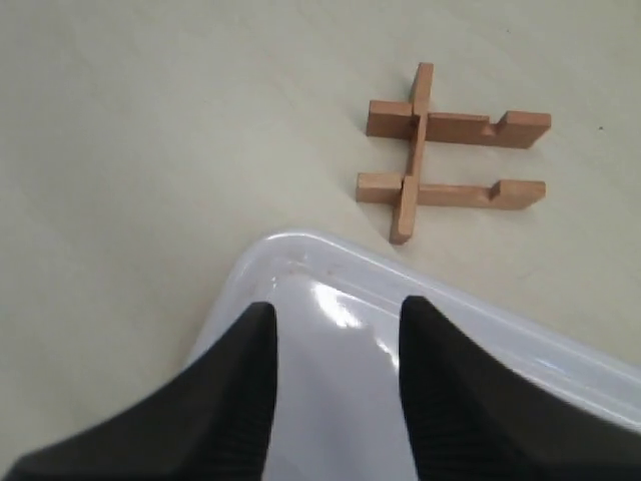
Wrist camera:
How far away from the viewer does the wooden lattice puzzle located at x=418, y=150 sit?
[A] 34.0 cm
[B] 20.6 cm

B

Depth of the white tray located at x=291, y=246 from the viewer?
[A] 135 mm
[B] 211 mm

B

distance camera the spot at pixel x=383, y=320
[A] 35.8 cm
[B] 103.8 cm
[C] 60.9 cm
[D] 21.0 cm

D

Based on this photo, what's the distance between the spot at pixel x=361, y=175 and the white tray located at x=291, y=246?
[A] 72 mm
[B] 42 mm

B

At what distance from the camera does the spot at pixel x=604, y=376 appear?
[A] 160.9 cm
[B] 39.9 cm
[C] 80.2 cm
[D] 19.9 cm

D

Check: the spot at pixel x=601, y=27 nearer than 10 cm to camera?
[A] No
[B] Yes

A

